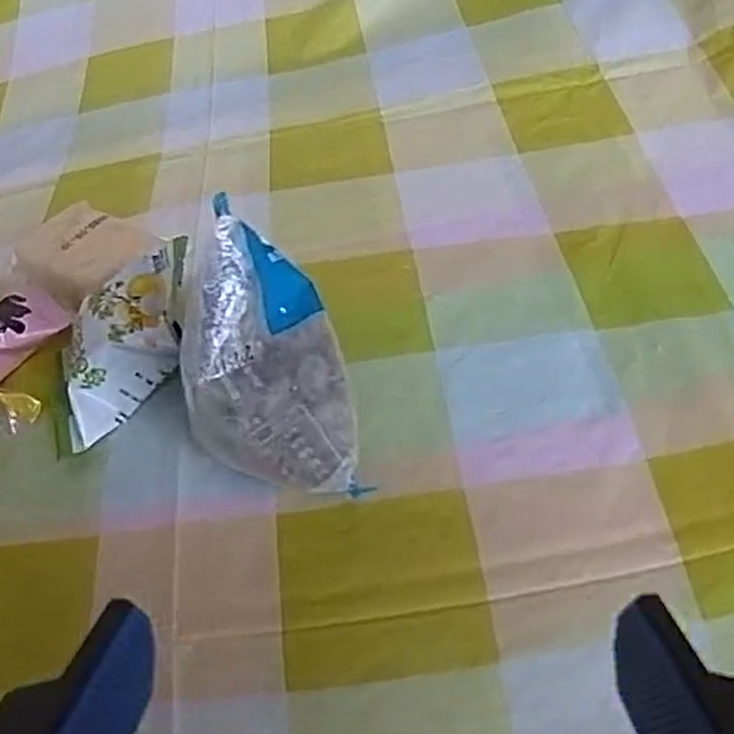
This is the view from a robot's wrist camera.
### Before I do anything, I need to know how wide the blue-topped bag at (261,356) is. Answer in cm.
4.1 centimetres.

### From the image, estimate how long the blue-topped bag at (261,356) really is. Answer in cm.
6.8 centimetres.

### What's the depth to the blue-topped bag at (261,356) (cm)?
20.0 centimetres.

